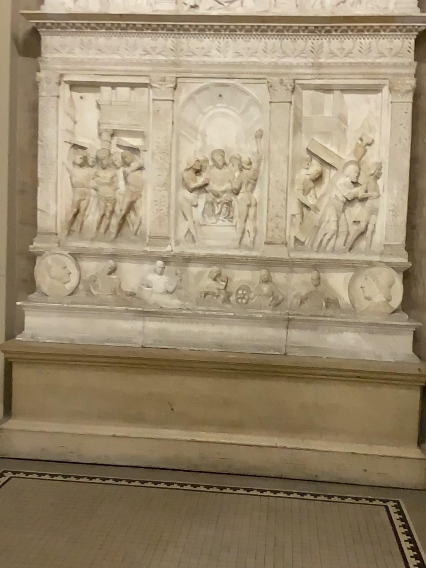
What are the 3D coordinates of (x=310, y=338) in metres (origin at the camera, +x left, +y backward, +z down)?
(-0.63, -4.04, 0.35)

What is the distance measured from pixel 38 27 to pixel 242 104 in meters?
1.44

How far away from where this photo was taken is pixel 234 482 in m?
3.92

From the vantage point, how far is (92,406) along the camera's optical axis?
421cm

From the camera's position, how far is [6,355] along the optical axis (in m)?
4.27

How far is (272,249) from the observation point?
162 inches

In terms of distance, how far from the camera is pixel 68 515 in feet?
11.2

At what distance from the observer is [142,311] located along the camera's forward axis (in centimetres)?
421

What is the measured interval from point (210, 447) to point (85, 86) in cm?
249

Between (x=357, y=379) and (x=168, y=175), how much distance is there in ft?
5.93

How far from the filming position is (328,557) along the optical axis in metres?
3.09

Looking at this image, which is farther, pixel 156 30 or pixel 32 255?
pixel 32 255

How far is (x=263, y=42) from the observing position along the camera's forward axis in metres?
3.97

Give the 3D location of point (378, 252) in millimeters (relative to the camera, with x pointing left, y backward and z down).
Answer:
(-1072, -4038, -204)

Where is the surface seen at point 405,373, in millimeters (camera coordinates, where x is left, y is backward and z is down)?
(-1218, -3980, 568)

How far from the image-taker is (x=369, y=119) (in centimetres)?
399

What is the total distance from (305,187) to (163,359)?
4.75 feet

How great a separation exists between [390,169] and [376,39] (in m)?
0.82

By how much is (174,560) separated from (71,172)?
2487 millimetres

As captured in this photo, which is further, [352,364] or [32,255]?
[32,255]
